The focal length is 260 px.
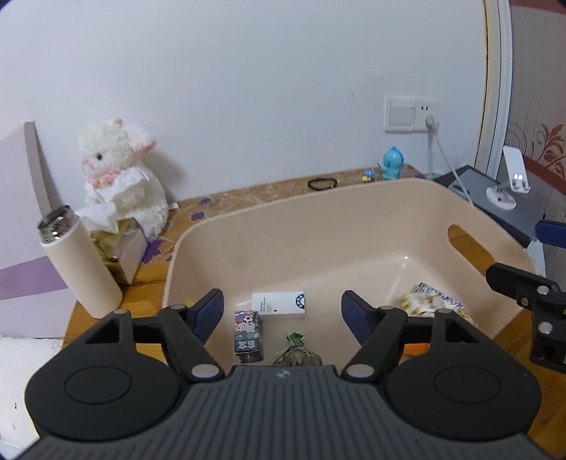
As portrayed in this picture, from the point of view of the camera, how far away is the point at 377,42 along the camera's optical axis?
1.442 ft

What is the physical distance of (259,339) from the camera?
9.69 inches

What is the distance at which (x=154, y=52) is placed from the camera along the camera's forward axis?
36.0 cm

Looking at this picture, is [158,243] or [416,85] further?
[416,85]

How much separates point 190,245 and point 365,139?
1.608 feet

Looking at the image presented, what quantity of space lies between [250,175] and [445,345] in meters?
0.530

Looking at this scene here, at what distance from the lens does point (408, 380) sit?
0.171 ft

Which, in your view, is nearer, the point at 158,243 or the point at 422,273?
the point at 422,273

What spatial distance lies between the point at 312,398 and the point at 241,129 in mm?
514

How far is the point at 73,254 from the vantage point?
23.6 cm

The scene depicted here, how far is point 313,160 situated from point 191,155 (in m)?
0.264

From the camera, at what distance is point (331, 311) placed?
288 millimetres

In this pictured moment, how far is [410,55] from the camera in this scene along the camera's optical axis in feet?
1.527

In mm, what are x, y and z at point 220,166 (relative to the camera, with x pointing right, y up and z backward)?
(-132, 132, -529)

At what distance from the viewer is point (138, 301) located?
320mm

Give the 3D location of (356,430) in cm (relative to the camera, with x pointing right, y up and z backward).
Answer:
(1.4, -4.0, -4.0)

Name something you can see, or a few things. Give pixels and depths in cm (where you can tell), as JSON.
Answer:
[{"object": "cream thermos", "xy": [80, 262], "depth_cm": 24.6}, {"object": "blue figurine", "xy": [391, 165], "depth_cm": 53.1}, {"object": "floral snack packet", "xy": [425, 304], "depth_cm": 23.0}, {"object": "black hair band", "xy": [322, 183]}, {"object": "beige plastic bin", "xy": [318, 226], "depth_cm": 29.0}, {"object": "white plush toy", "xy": [120, 173], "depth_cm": 37.1}]

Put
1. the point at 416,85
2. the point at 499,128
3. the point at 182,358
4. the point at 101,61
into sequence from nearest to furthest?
the point at 182,358 → the point at 101,61 → the point at 416,85 → the point at 499,128
